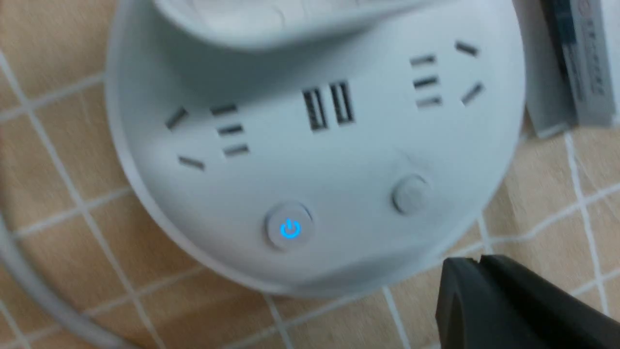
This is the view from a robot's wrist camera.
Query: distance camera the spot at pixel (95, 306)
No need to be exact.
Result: 18 centimeters
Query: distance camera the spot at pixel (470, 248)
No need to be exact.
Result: 19 centimeters
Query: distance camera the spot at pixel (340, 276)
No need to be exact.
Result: 16 centimeters
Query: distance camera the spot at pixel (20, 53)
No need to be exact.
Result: 15 centimeters
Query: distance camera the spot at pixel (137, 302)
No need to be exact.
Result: 18 centimeters
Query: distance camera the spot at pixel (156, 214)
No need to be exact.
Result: 14 centimeters
